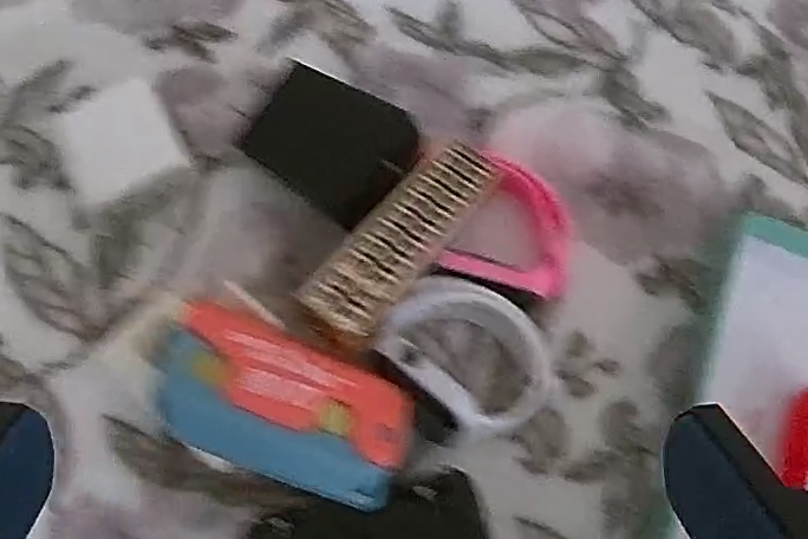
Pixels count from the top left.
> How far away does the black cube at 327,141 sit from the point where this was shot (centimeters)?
about 23.4 cm
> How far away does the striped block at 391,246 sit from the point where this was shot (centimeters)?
about 21.6 cm
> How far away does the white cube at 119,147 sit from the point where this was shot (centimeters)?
about 24.2 cm
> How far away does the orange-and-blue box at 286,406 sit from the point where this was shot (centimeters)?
about 19.0 cm
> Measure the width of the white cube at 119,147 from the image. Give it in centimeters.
about 4.2 cm
